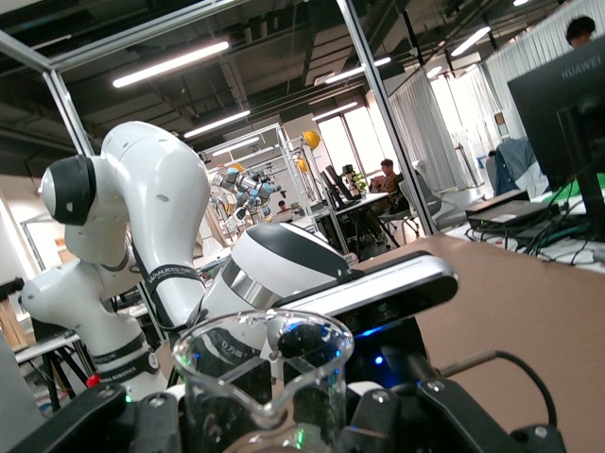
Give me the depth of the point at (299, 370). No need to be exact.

4 inches.

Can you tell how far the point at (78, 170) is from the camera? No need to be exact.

20 inches.

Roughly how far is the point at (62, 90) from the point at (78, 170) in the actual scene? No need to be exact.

43 inches.

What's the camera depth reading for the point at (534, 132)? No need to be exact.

41 inches.

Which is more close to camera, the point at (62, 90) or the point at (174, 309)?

The point at (174, 309).

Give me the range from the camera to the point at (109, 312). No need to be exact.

30 inches.

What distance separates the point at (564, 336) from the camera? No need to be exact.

22 inches.

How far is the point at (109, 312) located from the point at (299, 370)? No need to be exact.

30 inches.

